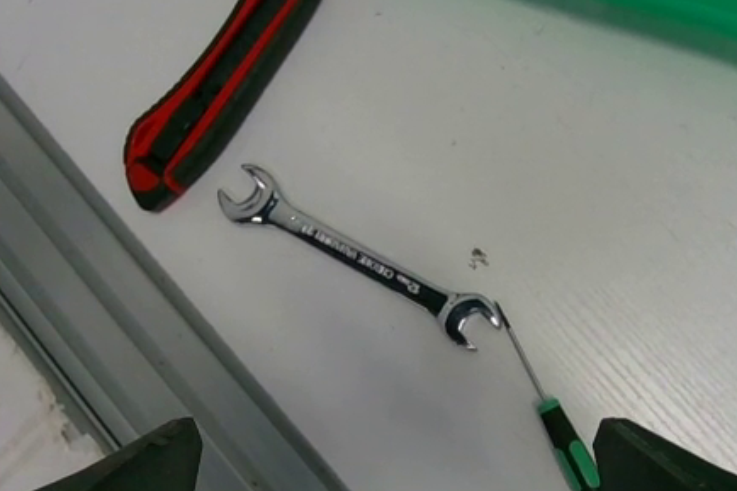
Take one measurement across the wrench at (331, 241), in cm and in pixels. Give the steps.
True size ≈ 12.1 cm
Endpoints: (250, 196), (469, 318)
Size in pixels = sqrt((469 - 250)^2 + (318 - 196)^2) = 251 px
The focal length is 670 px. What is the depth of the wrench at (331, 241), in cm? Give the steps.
Distance from the camera = focal length * true size / size in pixels = 670 * 12.1 / 251 = 32.3 cm
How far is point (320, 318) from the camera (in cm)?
31.4
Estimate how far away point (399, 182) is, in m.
0.311
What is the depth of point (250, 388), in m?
0.320
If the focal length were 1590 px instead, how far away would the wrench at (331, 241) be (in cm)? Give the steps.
Distance from the camera = focal length * true size / size in pixels = 1590 * 12.1 / 251 = 76.6 cm
